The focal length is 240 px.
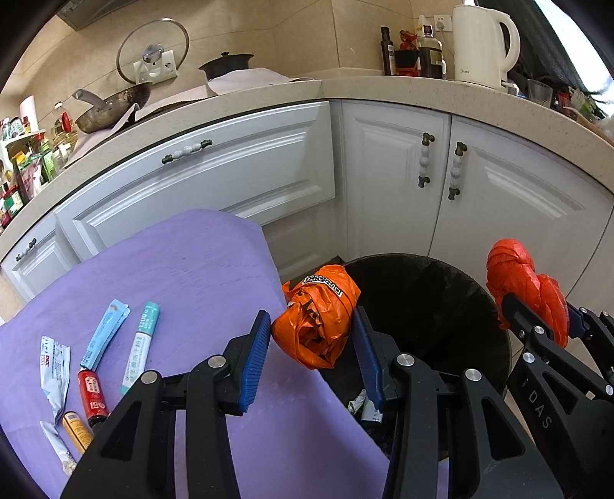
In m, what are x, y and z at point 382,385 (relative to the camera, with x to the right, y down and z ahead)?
(0.024, 0.042, 0.067)

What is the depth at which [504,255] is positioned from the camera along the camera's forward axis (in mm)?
121

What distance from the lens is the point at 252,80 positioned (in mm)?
556

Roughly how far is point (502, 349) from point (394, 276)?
0.627ft

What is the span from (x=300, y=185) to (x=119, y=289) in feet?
1.789

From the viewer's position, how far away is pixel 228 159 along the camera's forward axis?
0.504 metres

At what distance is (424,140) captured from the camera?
0.370m

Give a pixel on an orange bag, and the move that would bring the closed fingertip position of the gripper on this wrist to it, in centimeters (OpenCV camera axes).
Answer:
(316, 318), offset (0.3, -0.8, -2.9)

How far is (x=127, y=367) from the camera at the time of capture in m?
0.135

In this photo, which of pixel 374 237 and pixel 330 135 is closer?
pixel 330 135

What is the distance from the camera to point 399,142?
1.507ft

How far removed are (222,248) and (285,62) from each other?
105.1 cm

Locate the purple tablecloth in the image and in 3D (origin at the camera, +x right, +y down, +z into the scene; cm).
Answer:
[184, 268], at (-13.6, 1.2, 23.0)

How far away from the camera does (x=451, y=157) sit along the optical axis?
362 mm

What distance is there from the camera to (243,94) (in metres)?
0.451

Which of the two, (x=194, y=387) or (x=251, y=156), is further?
(x=251, y=156)

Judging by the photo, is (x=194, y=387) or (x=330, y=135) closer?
(x=194, y=387)

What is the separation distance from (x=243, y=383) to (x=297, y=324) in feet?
0.124

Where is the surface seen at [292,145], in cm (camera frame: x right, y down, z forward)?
(-4.6, -29.6, 56.8)
